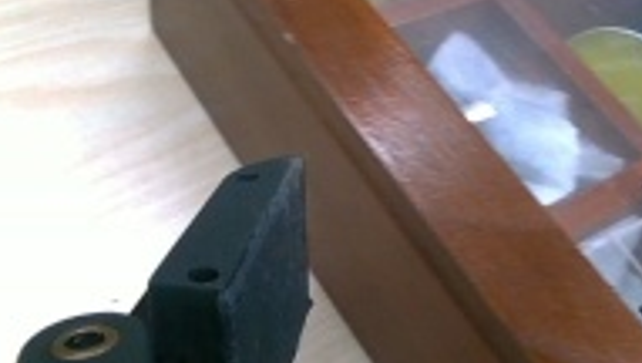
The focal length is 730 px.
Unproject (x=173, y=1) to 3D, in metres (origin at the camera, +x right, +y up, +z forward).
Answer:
(-0.040, 0.049, 0.208)

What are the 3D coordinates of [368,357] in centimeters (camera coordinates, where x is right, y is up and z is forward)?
(1.2, -4.3, 17.8)

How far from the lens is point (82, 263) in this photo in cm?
18.3

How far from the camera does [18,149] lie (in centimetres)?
19.9

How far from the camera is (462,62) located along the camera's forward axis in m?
0.17

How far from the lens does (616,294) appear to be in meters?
0.13

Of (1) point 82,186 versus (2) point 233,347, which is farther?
(1) point 82,186

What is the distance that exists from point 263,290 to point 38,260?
0.377ft

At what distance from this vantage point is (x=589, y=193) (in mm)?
152

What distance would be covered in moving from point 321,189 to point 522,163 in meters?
0.05

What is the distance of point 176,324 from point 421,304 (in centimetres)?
7.8

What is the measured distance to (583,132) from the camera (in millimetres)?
162

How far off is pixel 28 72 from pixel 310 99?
0.10m

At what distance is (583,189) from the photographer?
152 mm

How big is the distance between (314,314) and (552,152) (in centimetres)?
7.1

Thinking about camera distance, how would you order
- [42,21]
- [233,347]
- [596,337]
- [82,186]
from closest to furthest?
[233,347]
[596,337]
[82,186]
[42,21]

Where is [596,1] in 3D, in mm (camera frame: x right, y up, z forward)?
(76, 50, 193)

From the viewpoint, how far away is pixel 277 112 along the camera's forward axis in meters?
0.17

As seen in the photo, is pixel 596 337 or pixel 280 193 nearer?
pixel 280 193

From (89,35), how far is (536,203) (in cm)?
14.7

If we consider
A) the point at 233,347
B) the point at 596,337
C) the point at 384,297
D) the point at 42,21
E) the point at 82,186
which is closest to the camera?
the point at 233,347

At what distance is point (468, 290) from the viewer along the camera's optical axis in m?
0.13
